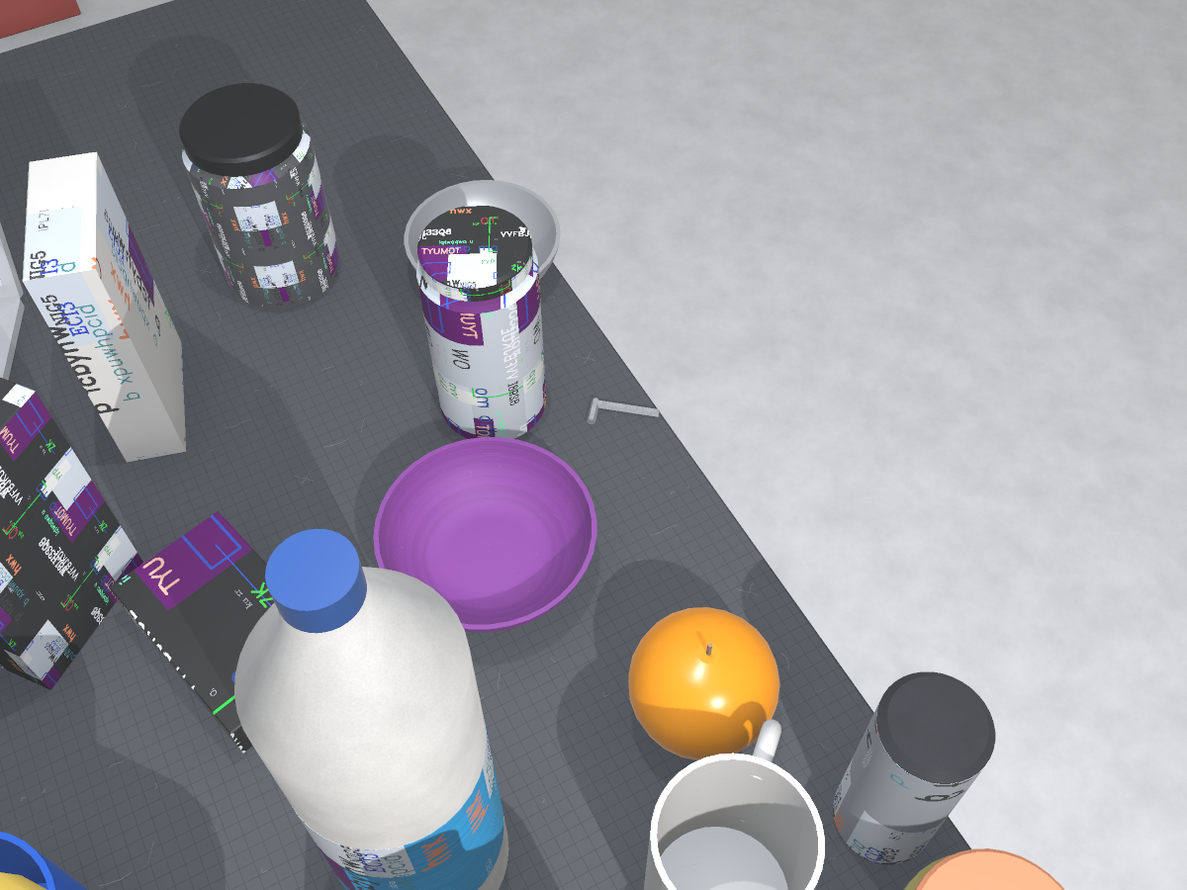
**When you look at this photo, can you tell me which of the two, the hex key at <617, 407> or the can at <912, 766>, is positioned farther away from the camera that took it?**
The hex key.

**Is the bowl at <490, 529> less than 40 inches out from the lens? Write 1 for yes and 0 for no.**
1

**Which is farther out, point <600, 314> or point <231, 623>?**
Point <600, 314>.

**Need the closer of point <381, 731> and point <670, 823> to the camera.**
Point <381, 731>.

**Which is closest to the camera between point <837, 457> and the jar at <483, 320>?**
The jar at <483, 320>.

